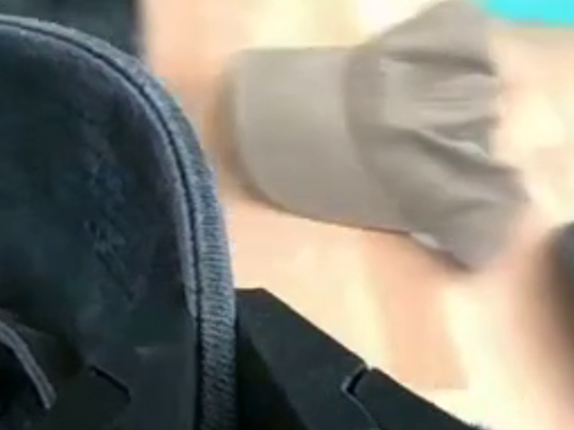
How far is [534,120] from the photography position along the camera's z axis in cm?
63.9

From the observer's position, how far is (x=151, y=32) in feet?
1.820

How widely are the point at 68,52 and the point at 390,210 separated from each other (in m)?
0.407

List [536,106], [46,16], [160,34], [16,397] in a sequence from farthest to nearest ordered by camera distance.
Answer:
[536,106]
[160,34]
[46,16]
[16,397]

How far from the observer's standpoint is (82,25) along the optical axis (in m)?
0.505

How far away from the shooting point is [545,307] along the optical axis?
0.533 metres

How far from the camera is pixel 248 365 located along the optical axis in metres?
0.086

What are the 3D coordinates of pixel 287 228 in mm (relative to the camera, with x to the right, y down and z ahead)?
(-2, 9, 496)

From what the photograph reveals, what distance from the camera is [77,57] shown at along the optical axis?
12.1cm

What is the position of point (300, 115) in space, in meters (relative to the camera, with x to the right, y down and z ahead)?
(0.007, -0.069, 0.527)

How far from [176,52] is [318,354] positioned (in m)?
0.495

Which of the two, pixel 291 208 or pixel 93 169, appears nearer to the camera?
pixel 93 169

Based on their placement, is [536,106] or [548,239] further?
[536,106]

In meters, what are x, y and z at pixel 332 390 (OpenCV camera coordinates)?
(0.004, 0.017, 0.074)

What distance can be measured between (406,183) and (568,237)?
0.133m

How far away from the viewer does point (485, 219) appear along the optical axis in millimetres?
524

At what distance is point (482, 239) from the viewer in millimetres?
527

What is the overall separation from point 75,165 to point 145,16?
45.6 centimetres

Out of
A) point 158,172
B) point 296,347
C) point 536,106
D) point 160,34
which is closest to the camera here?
point 296,347

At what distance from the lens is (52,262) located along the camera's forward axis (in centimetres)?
14.3

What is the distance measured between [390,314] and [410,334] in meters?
0.017

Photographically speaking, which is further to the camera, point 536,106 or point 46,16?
point 536,106

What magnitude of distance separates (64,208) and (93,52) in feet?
0.111
